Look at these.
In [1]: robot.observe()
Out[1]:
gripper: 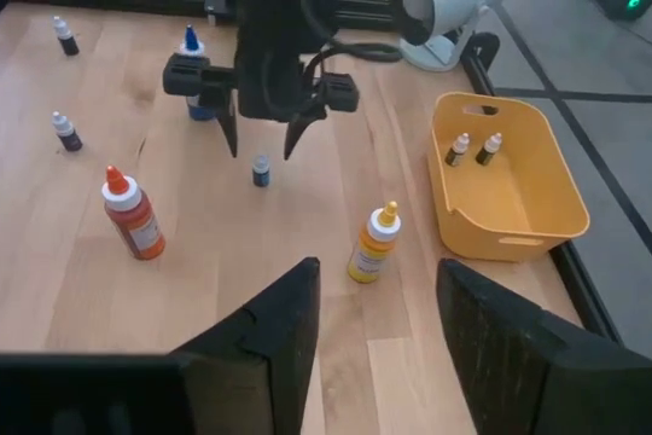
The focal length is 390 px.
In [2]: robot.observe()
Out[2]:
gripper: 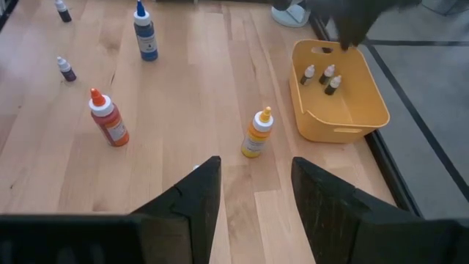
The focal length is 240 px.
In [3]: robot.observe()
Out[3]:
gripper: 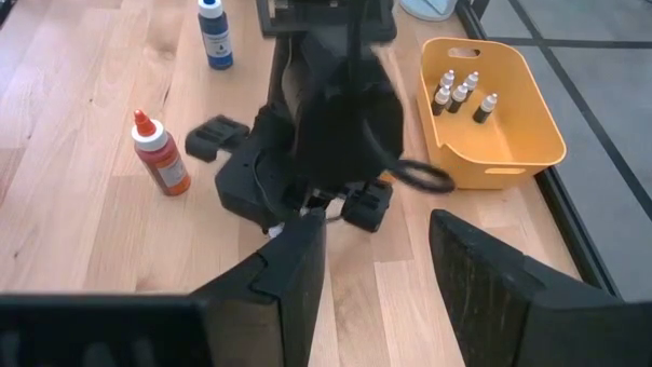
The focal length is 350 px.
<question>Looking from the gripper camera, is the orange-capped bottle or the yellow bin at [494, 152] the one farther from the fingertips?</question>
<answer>The yellow bin.</answer>
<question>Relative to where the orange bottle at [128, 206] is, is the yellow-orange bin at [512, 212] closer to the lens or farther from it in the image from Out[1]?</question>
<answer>Farther.</answer>
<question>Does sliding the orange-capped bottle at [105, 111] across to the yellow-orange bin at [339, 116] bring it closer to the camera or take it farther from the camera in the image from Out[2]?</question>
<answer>Farther.</answer>
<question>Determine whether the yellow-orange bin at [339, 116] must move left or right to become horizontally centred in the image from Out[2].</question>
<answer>Left.</answer>
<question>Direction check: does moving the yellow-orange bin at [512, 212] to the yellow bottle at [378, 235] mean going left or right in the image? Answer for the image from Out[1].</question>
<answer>Left.</answer>
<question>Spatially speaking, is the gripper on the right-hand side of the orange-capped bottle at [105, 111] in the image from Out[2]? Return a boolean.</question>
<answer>True</answer>
